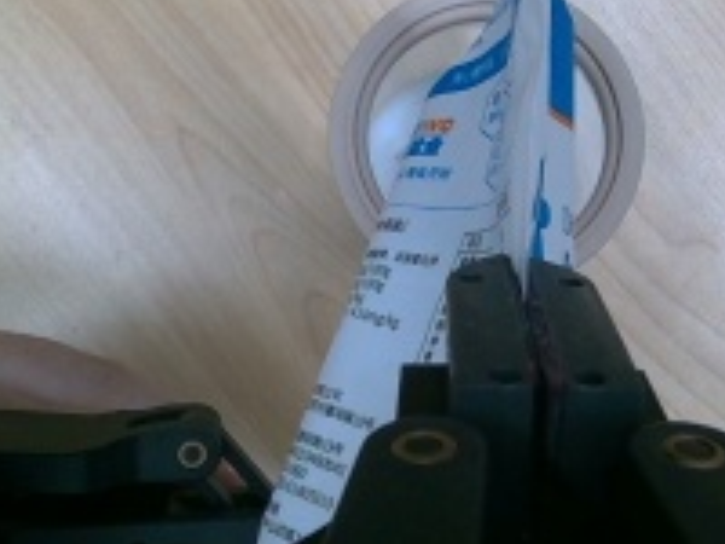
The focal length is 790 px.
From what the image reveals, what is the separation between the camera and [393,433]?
0.076 meters

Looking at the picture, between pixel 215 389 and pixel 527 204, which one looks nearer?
pixel 527 204

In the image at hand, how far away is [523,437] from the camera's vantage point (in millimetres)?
80

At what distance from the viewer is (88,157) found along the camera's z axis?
297 millimetres

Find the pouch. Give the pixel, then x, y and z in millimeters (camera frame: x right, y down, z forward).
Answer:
[480,226], at (24, -9, 155)

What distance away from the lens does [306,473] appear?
0.141 meters

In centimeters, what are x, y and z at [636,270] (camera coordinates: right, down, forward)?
(10.1, -0.1, 28.2)

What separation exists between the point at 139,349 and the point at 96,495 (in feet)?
0.532

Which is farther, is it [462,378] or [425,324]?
[425,324]

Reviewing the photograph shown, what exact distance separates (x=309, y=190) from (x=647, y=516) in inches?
9.18

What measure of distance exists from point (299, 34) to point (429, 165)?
0.474ft

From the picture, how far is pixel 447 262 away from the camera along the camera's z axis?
153mm

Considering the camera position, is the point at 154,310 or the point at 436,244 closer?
the point at 436,244

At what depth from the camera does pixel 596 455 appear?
79 mm

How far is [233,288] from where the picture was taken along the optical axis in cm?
29.2

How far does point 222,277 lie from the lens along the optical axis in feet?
0.960

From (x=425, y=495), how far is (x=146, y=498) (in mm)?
89

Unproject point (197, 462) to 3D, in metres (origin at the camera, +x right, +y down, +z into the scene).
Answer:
(-0.028, 0.033, 0.138)
